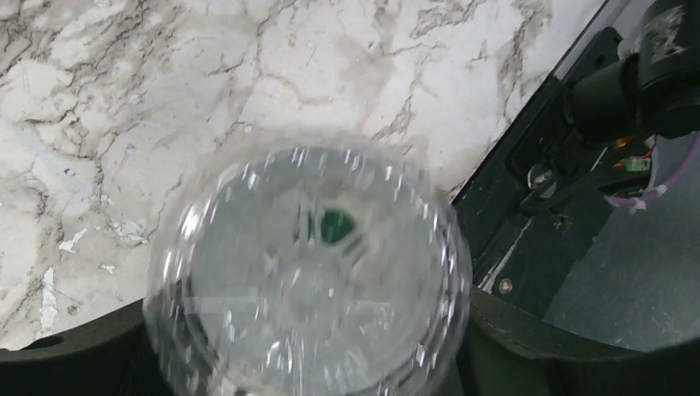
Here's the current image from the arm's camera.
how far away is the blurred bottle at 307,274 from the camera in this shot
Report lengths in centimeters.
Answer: Around 9.9cm.
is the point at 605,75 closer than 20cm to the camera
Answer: No
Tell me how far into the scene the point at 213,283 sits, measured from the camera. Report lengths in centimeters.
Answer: Looks like 9.6cm.
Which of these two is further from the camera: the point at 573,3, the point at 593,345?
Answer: The point at 573,3 sits farther back.
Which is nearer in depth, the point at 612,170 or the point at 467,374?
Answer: The point at 467,374 is closer.
